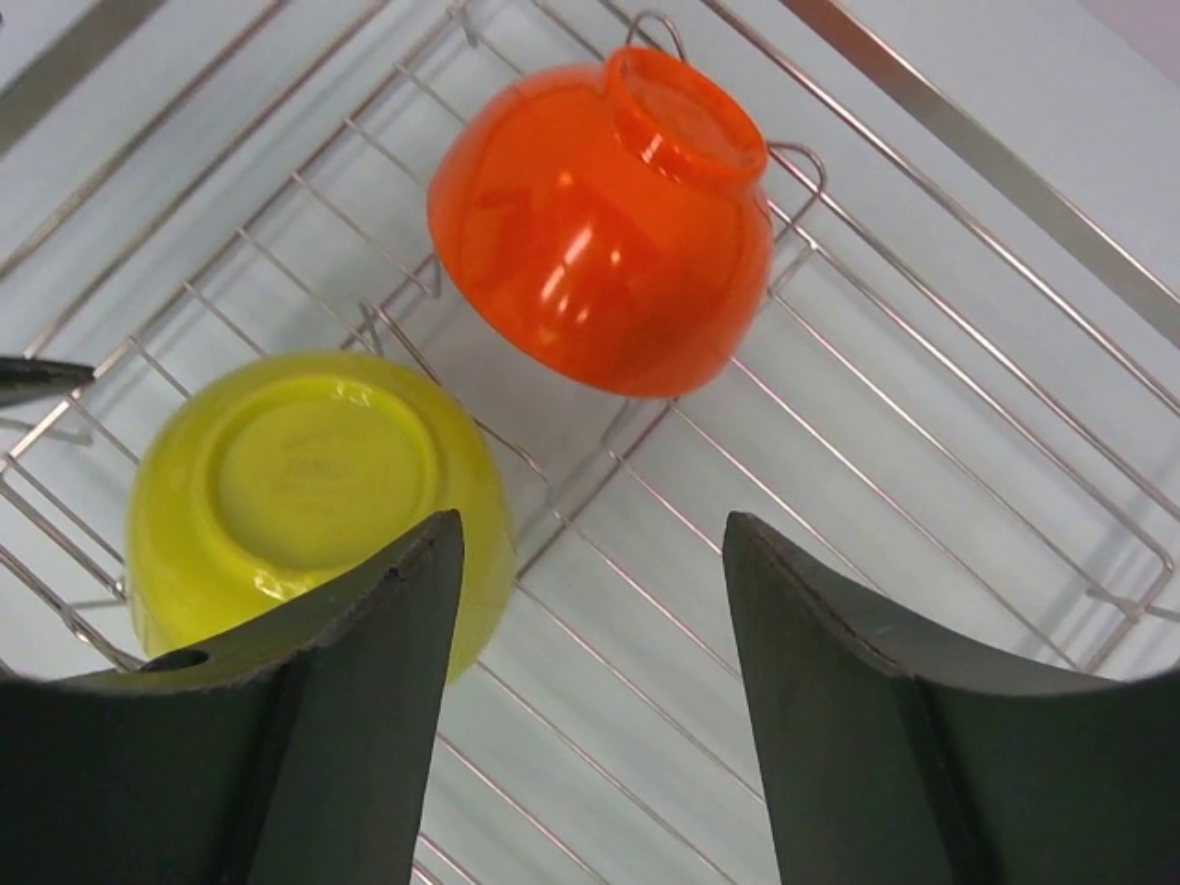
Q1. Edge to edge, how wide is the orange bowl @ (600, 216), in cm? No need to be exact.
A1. roughly 10 centimetres

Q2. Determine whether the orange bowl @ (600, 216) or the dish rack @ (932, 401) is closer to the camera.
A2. the orange bowl

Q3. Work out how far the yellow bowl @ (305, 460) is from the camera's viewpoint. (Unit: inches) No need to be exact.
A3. roughly 7 inches

